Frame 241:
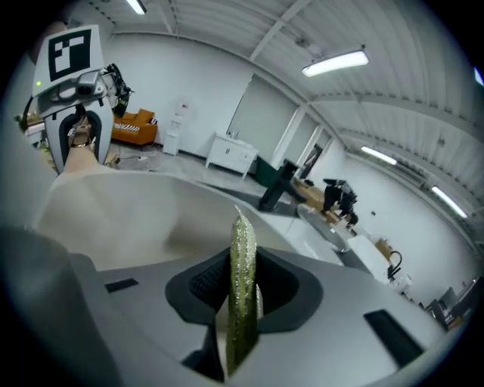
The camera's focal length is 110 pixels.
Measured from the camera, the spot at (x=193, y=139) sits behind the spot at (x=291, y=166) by 2.18 meters.
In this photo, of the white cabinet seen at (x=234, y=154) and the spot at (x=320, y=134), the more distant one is the spot at (x=320, y=134).
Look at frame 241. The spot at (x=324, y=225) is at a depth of 0.47 meters.
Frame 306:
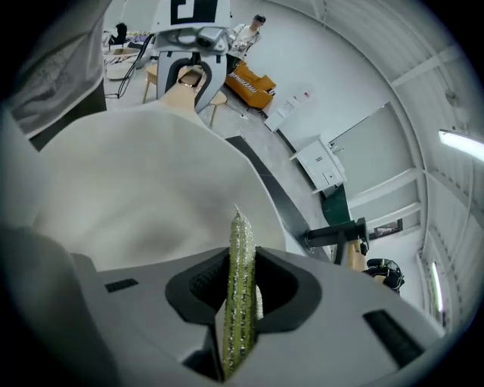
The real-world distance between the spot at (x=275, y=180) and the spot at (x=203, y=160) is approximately 0.24 meters.
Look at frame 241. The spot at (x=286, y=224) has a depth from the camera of 0.39 meters.
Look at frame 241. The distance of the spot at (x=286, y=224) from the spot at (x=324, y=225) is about 0.24 meters.
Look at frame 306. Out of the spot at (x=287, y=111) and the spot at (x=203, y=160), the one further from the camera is the spot at (x=287, y=111).
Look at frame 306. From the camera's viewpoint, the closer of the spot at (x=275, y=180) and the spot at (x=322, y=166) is the spot at (x=275, y=180).
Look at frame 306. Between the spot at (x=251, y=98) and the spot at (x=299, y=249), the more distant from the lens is the spot at (x=251, y=98).
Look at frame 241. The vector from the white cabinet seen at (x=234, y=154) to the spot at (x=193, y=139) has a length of 1.10 meters.
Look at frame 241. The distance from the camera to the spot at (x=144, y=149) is 1.94 meters.
